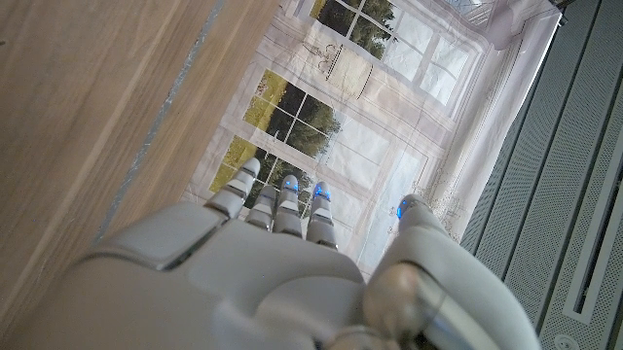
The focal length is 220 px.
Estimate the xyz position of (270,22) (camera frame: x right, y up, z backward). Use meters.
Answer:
(-0.124, 0.404, -0.591)

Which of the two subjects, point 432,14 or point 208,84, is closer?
point 208,84

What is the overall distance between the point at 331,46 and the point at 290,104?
201 millimetres

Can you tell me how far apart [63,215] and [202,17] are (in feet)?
0.919

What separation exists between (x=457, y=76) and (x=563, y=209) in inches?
39.38

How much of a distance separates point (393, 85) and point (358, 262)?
1.688 ft

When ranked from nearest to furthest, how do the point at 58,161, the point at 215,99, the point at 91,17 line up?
the point at 91,17 → the point at 58,161 → the point at 215,99

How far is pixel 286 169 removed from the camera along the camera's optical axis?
0.611m

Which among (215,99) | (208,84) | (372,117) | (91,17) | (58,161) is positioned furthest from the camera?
(372,117)

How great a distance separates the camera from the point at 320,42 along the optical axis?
24.51 inches

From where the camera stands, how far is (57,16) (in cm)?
15.0

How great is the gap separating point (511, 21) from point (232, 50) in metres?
0.935

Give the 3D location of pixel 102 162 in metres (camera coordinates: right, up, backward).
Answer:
(-0.245, 0.021, -0.249)

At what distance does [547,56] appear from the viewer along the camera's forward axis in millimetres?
1535

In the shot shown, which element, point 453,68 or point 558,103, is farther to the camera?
point 558,103

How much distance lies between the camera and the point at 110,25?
18.7 cm

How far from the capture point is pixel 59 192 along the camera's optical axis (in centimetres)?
21.4

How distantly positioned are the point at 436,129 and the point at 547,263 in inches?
39.14

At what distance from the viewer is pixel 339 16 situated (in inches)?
25.02

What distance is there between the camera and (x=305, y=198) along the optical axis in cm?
62.3

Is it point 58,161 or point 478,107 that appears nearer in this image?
point 58,161

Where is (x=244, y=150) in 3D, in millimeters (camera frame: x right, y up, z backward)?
(-191, 81, -586)

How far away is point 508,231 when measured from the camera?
129.6cm
